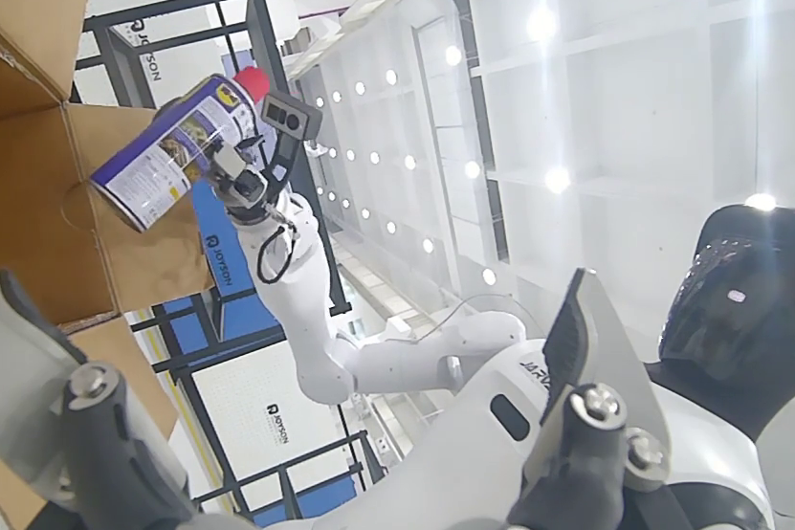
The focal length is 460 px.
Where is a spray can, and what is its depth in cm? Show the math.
Pixel: (144, 178)
Opposite edges: (161, 109), (207, 161)
Size in pixels = √((207 - 161)² + (161 - 109)²) = 69 px
Actual size ≈ 6.1 cm
Distance = focal length × actual size / size in pixels = 460 × 6.1 / 69 = 40.7 cm
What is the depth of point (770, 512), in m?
0.387
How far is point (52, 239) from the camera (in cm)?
45.4
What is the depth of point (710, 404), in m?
0.486
